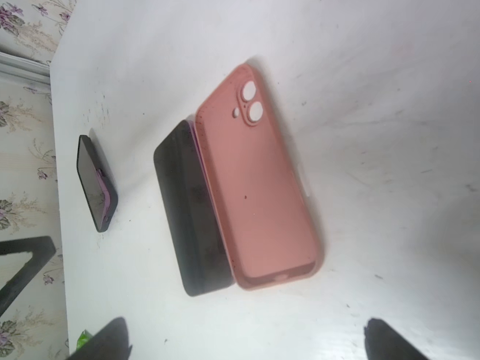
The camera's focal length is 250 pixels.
Given the gripper's current pointing direction, how far ahead of the fingertips is the bare dark phone at column 102, row 198? Tell me briefly. Answer: About 0.245 m along the axis.
Left or right: where is the bare dark phone at column 102, row 198 relative to the jaws? Tell me briefly. Answer: Hmm, left.
